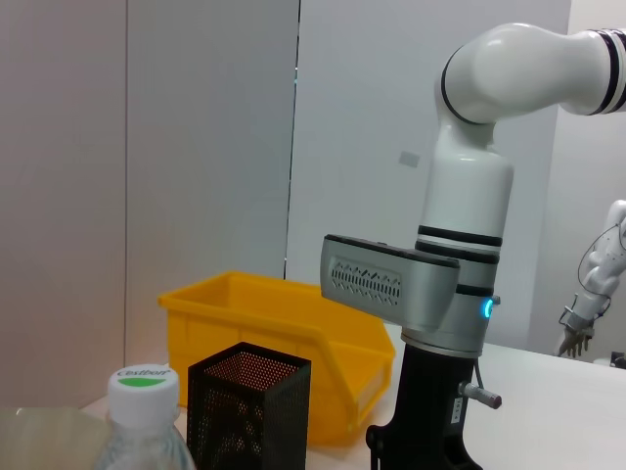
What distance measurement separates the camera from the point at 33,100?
50.9cm

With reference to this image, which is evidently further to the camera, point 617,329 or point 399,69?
point 617,329

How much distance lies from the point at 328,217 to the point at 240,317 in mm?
449

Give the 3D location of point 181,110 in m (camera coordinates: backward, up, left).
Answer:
(-0.699, 0.149, 0.146)

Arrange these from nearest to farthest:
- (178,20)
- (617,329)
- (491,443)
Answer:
(491,443), (178,20), (617,329)

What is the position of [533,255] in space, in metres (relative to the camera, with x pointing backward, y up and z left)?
(-0.898, -0.026, -0.340)

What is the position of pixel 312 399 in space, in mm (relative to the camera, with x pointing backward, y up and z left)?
(-553, -150, -5)

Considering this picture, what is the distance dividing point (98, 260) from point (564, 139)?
238.2 centimetres

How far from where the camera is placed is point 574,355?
2125 millimetres

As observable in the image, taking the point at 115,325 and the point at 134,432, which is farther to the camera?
the point at 115,325

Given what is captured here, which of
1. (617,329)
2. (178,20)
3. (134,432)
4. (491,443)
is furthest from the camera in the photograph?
(617,329)

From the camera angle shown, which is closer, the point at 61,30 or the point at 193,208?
the point at 61,30

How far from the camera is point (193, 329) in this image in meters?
0.59

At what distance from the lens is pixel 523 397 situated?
27.76 inches

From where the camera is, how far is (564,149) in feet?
8.38

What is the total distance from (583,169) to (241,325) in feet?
7.73

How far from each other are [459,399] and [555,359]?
0.51 meters

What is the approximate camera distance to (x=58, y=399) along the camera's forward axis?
1.900ft

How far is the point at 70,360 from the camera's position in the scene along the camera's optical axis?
1.927 feet

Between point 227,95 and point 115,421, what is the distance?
58.7cm

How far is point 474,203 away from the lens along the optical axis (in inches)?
15.23

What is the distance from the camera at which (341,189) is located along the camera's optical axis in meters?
0.97

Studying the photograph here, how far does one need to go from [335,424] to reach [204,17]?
49.2cm
